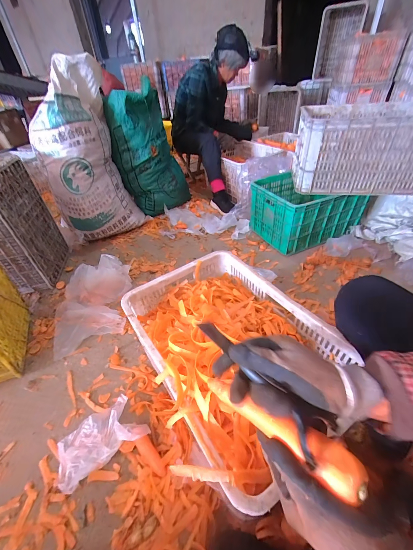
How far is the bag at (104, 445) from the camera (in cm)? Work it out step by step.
Endpoints: (60, 490), (145, 424)
Physical span ~ 27.9 cm
Span in pixels = sqrt((145 - 60)**2 + (490 - 424)**2) = 108 px
Focal length ~ 240 px
Distance = focal length * physical span / span in pixels = 240 * 27.9 / 108 = 62.0 cm
